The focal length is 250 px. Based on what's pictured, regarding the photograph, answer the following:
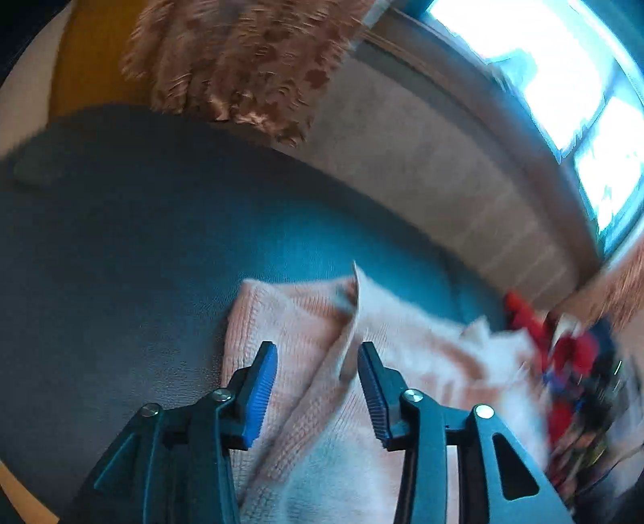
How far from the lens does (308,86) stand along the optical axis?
1.194 feet

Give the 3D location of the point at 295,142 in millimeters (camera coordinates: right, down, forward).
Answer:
(-47, -271, 454)

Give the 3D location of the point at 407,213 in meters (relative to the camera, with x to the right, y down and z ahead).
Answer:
(0.259, -0.180, 0.675)

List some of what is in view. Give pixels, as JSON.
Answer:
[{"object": "pale pink knitted garment", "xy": [305, 355]}, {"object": "brown patterned curtain", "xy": [241, 60]}, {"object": "bright window", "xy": [564, 72]}, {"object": "beige upholstered backrest", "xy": [435, 177]}]

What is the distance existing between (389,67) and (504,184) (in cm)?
45.7

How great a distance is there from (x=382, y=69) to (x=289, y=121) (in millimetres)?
271

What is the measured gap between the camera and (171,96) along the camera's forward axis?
34.5 centimetres

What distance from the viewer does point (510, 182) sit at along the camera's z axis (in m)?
0.535

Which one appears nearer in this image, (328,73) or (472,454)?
(472,454)

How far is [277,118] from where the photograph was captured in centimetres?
41.6

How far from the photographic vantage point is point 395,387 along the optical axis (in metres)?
0.082

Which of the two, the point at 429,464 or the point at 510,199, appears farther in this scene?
the point at 510,199

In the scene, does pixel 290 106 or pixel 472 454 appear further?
pixel 290 106

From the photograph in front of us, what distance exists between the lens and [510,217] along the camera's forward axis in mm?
598

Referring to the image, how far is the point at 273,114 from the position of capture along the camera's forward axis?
41.1cm

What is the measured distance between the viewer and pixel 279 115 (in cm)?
41.2

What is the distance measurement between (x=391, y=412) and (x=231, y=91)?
21.53 inches
